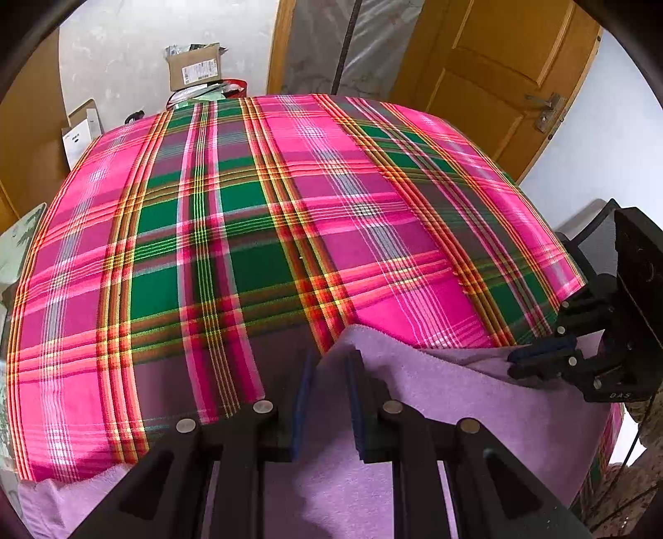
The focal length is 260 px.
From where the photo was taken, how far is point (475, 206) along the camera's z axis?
26.3 cm

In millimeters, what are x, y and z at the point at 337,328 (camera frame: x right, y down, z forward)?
(5, 22, 152)

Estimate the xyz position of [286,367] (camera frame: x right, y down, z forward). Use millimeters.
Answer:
(-24, 42, 135)

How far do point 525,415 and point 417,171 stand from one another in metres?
0.277

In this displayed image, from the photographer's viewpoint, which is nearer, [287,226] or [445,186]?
[287,226]

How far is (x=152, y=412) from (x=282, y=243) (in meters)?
0.140

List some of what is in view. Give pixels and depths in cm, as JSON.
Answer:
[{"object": "purple garment", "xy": [435, 398], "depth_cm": 12.1}, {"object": "counter", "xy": [257, 232], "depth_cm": 17.8}]

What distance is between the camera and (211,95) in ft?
1.981

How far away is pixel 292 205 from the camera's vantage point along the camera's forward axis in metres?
0.198

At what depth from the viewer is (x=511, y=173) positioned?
721 millimetres

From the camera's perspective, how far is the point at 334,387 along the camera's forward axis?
11.9cm

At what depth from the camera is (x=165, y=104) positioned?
666mm

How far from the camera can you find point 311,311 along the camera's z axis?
0.155m

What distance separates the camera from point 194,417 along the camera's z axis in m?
0.110

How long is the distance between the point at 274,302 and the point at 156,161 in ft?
0.736

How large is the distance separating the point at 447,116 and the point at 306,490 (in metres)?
1.387

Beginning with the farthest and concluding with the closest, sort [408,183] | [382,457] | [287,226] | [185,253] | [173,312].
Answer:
[408,183] > [287,226] > [185,253] > [173,312] > [382,457]

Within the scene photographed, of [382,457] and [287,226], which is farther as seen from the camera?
[287,226]
